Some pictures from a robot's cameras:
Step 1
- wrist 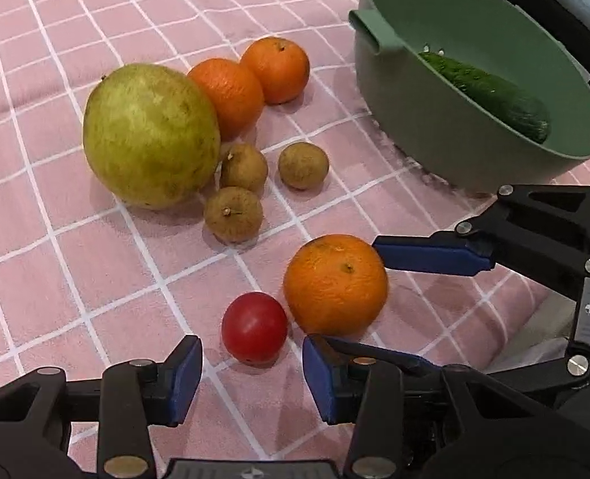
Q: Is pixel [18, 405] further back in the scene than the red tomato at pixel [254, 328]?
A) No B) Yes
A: A
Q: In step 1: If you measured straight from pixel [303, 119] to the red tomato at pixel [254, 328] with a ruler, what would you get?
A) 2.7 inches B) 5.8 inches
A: B
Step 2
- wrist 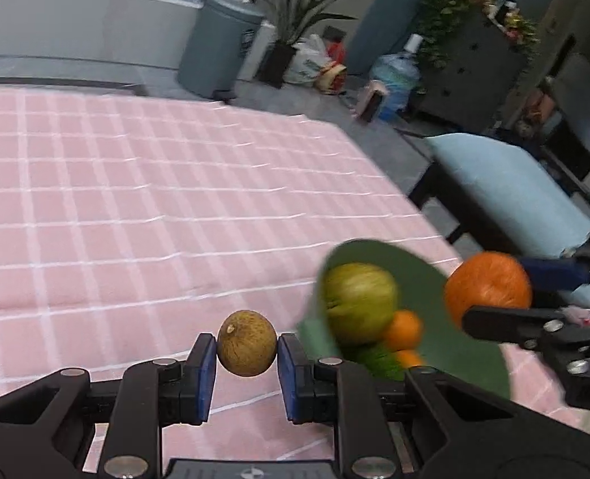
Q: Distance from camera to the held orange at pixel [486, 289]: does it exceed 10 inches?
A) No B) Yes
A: A
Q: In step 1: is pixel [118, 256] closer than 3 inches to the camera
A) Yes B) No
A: B
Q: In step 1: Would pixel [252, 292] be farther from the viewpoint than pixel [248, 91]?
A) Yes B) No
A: B
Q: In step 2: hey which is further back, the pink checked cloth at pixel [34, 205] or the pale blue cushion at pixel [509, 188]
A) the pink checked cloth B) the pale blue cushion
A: B
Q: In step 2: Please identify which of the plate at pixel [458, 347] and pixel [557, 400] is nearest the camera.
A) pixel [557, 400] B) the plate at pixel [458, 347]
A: B
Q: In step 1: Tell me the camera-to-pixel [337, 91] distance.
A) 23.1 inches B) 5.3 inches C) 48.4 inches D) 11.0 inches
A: D
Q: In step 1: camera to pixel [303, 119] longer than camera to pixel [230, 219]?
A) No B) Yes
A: B
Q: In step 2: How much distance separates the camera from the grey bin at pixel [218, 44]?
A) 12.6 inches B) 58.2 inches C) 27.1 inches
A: B
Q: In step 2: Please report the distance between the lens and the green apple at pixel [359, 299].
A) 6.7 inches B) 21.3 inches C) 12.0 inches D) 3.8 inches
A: C
